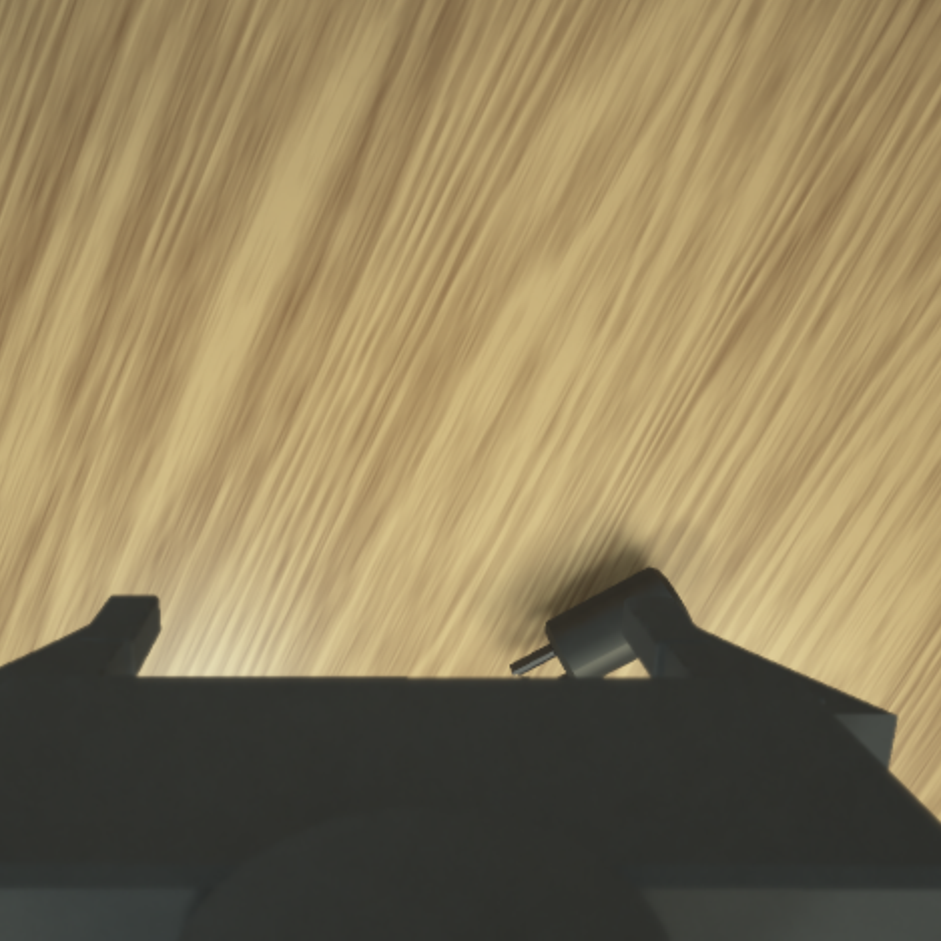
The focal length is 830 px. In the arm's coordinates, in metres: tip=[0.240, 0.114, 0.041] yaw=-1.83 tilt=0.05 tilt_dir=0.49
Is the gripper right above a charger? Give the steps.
Charger: pixel (596, 629)
Going straight down, the gripper lands at: (393, 469)
Offset right in the picture ≈ 0.070 m
Offset up in the picture ≈ -0.049 m
Picture right, in the arm's axes = (cos(yaw), sin(yaw)) = (cos(-1.83), sin(-1.83)) = (-0.256, -0.967)
Picture up, in the arm's axes = (-sin(yaw), cos(yaw)) = (0.967, -0.256)
Move = offset right × picture right + offset up × picture up = 0.070 × (-0.256, -0.967) + (-0.049) × (0.967, -0.256) = (-0.065, -0.055) m
New position = tip + move = (0.240, 0.114) + (-0.065, -0.055) = (0.175, 0.059) m
Length of the move = √((-0.065)² + (-0.055)²) = 0.085 m
Lined up (within 0.02 m)? 0.085 ≥ 0.02, so no
